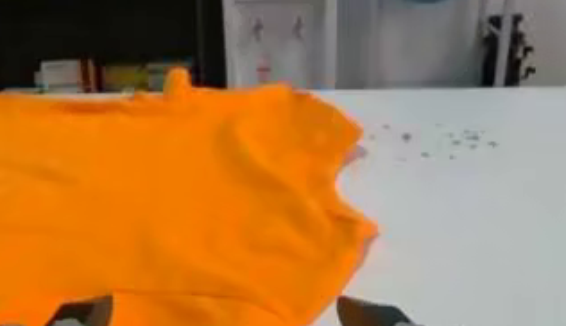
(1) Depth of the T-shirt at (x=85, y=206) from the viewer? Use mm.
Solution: approximately 388 mm
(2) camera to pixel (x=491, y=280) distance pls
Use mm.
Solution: approximately 313 mm
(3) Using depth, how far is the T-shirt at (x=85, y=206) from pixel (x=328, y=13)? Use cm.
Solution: approximately 131.3 cm
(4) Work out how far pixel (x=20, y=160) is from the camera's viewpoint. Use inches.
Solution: approximately 18.2 in
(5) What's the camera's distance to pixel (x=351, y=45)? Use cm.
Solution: approximately 196.9 cm
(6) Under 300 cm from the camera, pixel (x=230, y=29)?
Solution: yes
